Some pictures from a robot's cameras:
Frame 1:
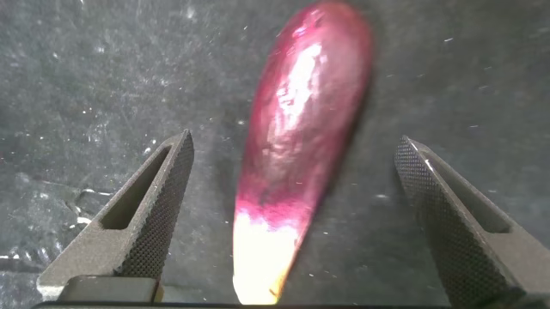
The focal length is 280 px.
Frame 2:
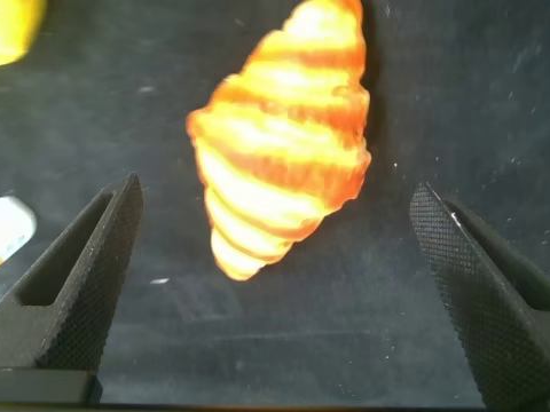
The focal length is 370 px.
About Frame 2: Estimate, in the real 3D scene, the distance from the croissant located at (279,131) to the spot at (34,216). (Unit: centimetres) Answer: Approximately 20.0 centimetres.
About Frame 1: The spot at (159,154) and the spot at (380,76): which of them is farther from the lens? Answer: The spot at (380,76).
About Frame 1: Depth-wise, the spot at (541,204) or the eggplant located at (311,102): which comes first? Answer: The eggplant located at (311,102).
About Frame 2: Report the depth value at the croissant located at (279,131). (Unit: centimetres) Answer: Approximately 14.9 centimetres.
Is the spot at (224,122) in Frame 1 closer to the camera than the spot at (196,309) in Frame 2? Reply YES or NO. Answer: YES.
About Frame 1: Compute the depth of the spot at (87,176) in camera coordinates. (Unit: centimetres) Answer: Approximately 15.6 centimetres.
